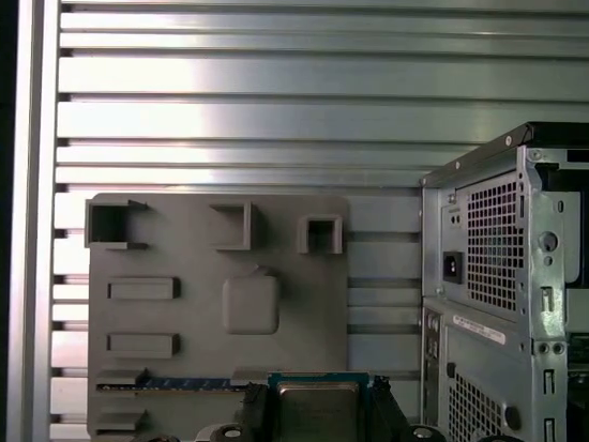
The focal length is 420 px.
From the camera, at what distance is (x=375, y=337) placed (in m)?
0.361

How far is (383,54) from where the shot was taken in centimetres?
37.7

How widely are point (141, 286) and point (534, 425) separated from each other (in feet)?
0.942

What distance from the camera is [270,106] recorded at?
1.225ft

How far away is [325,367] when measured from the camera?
1.161 feet

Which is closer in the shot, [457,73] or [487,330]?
[487,330]

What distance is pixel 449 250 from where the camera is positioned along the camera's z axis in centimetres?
33.5

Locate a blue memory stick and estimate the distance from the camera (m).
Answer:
(182,382), 0.341 m

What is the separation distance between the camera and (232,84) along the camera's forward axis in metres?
0.374

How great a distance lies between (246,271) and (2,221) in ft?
3.776

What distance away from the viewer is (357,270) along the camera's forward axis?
365 mm

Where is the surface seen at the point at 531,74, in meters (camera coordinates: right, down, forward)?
(0.211, -0.131, 0.377)

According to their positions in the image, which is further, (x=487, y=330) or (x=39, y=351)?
(x=39, y=351)

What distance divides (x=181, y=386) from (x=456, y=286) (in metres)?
0.230

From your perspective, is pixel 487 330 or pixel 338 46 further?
pixel 338 46

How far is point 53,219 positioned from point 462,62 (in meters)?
0.385

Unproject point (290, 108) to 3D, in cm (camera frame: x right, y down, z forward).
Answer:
(-0.3, -9.8, 37.3)

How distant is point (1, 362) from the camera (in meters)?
1.171

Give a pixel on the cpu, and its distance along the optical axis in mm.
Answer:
(318, 426), 147 mm
